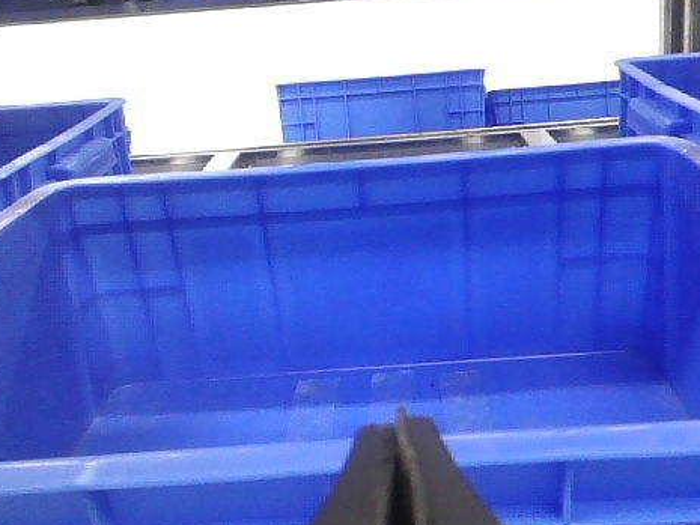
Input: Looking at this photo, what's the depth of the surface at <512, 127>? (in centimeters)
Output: roughly 121.4 cm
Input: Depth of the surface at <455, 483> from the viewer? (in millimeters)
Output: roughly 91 mm
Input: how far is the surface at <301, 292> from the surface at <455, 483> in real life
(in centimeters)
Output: roughly 44.5 cm
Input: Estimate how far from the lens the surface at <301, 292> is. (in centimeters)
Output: roughly 53.3 cm
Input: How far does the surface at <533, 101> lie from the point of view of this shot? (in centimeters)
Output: roughly 190.3 cm
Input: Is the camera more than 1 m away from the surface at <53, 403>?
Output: nope
